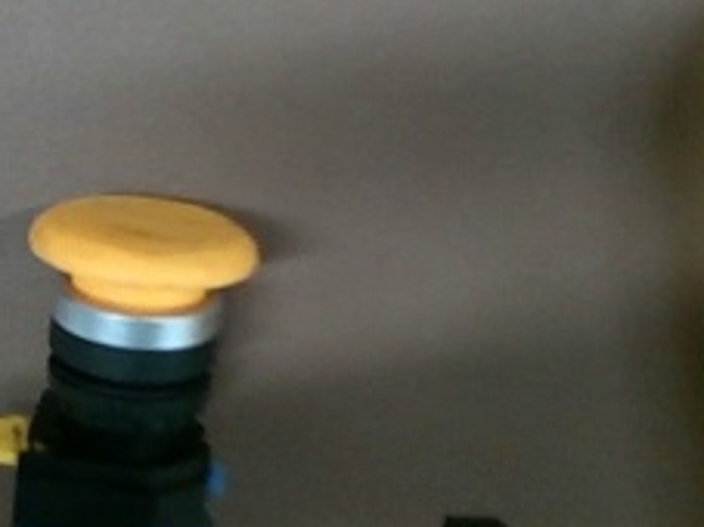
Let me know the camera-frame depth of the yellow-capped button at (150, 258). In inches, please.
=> Around 7.6 in.
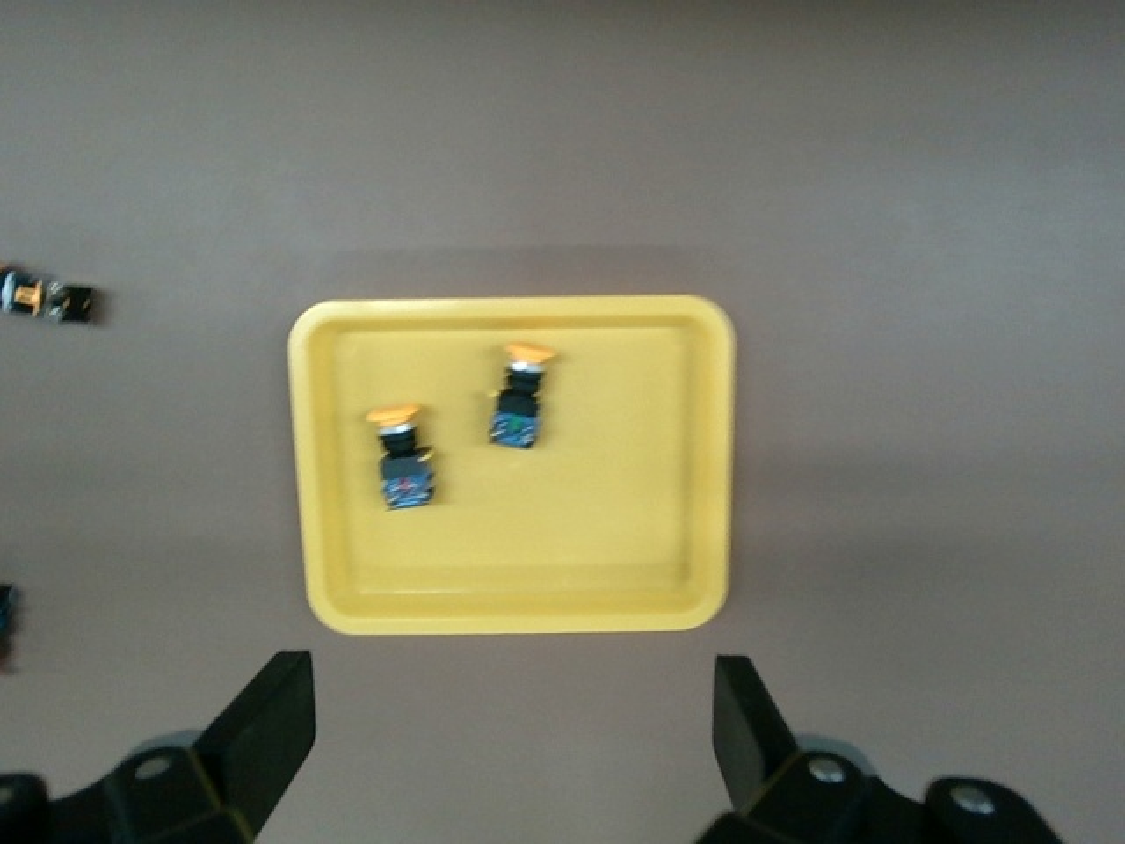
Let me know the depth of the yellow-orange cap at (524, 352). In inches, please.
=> Around 20.6 in.
